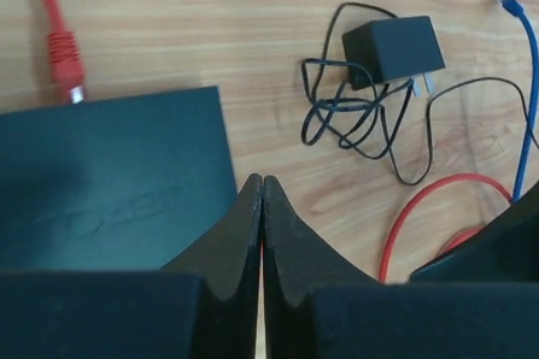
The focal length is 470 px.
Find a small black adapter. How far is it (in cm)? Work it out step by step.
Pixel: (397, 48)
Edges: (385, 19), (399, 79)
Span in pixels = √((399 - 385)² + (79 - 19)²) = 62 px
Real span ≈ 4.3 cm
Depth = focal length × real span / span in pixels = 470 × 4.3 / 62 = 32.6 cm
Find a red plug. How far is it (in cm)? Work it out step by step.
Pixel: (68, 70)
Edges: (52, 69), (82, 64)
Span in pixels = √((82 - 52)² + (69 - 64)²) = 30 px
Real span ≈ 1.3 cm
Depth = focal length × real span / span in pixels = 470 × 1.3 / 30 = 20.4 cm
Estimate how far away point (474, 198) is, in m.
0.430
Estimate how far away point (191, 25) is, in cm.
26.8
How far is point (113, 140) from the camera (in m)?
0.208
